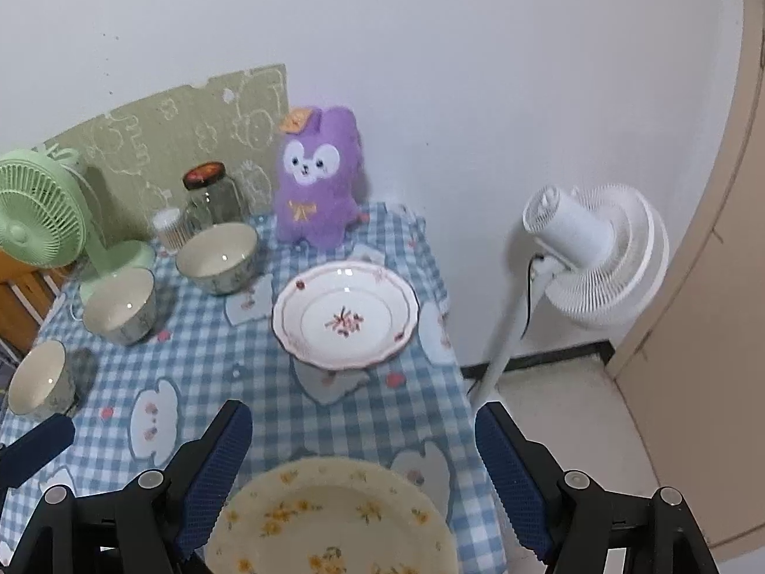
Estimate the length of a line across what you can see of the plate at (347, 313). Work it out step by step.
Real size ≈ 17.6 cm
Edges: (273, 322), (418, 307)
Size in the image = √((418 - 273)² + (322 - 307)²) = 146 px
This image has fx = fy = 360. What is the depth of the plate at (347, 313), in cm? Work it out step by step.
Distance = focal length · real size / size in the image = 360 · 17.6 / 146 = 43.4 cm
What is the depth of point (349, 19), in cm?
40.1
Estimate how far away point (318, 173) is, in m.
0.49
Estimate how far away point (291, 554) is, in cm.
25.8
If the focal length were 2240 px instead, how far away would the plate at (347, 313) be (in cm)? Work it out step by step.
Distance = focal length · real size / size in the image = 2240 · 17.6 / 146 = 270.0 cm
